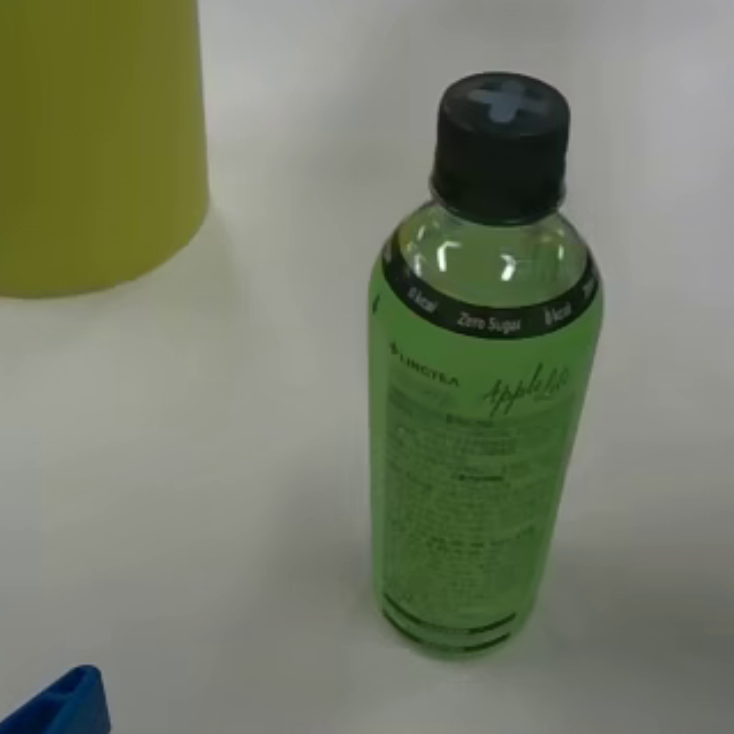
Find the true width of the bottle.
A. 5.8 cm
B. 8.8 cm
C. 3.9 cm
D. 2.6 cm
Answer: A.
